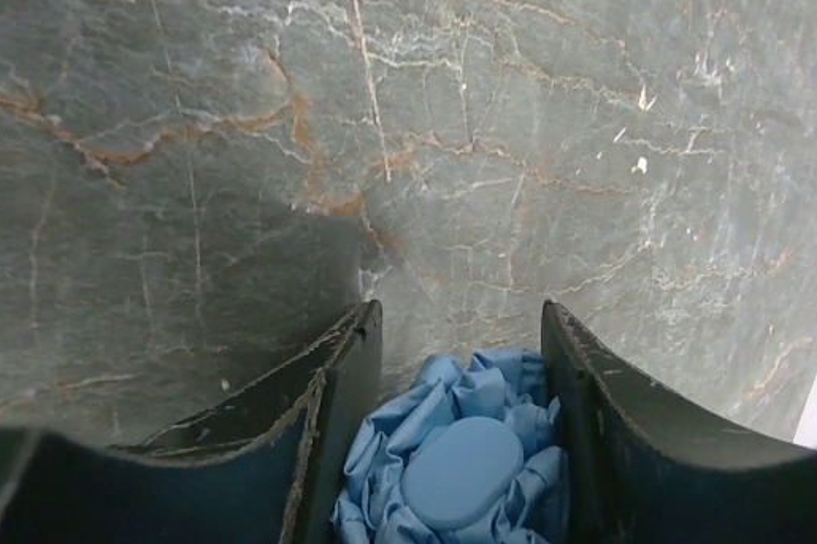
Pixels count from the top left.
Question: Measure longest side of the blue oval cap. Measure in cm.
Answer: 2 centimeters

Question: From where this photo was taken, how far away is the blue oval cap? Measure in cm.
Answer: 9 centimeters

